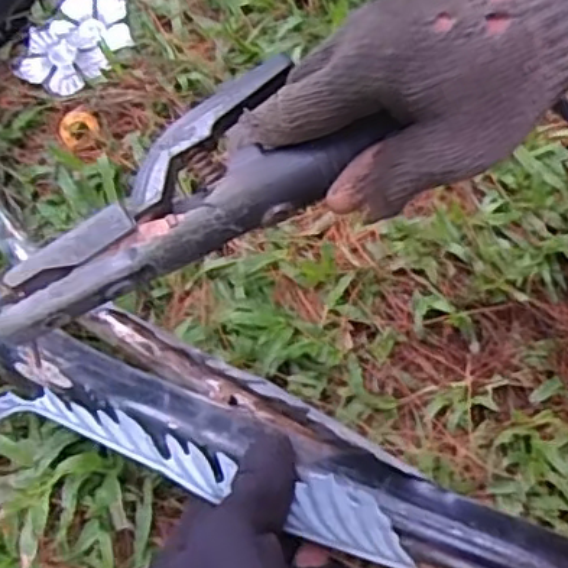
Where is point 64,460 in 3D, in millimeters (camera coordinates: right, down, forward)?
(-138, 110, 517)

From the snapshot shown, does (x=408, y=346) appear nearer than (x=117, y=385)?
No

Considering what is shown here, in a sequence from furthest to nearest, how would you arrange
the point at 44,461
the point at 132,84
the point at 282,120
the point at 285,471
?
the point at 132,84
the point at 44,461
the point at 285,471
the point at 282,120

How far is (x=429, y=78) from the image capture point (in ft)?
1.099

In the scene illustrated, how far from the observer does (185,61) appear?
0.714 metres

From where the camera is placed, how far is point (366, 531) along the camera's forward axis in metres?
0.431

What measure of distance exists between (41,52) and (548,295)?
0.494 m

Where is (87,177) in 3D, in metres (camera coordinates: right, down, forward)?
(-0.161, -0.088, 0.660)

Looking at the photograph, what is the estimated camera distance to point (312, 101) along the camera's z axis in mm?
363

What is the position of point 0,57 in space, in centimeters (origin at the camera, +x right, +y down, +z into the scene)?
(-25.9, -20.8, 73.2)

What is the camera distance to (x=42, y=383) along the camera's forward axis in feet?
1.535

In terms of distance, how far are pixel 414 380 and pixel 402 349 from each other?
2.5cm

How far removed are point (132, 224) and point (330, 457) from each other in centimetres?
16.8

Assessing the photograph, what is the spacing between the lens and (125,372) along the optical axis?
1.556ft

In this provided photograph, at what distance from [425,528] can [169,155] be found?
0.236 meters

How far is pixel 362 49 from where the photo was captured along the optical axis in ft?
1.128

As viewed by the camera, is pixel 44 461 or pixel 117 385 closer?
pixel 117 385

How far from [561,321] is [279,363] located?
217mm

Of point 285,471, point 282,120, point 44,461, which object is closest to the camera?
point 282,120

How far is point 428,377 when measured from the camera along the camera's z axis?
0.591m

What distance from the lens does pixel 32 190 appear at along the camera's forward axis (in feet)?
2.161

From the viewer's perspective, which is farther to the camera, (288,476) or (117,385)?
(117,385)

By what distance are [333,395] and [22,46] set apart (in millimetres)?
437
